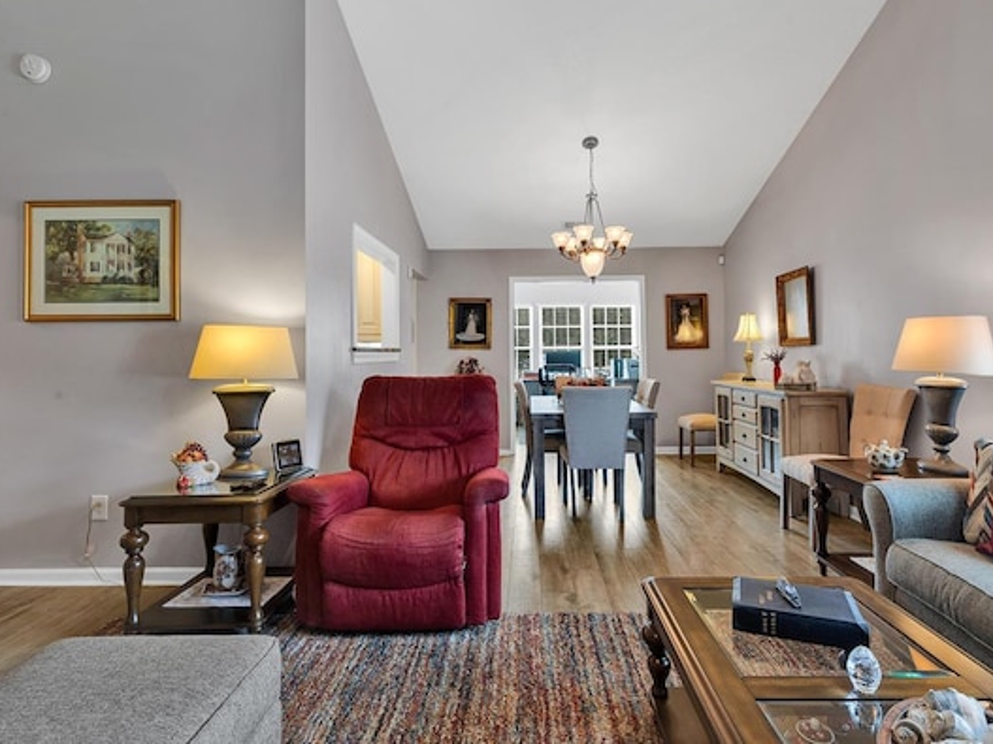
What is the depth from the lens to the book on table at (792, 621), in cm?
140.4
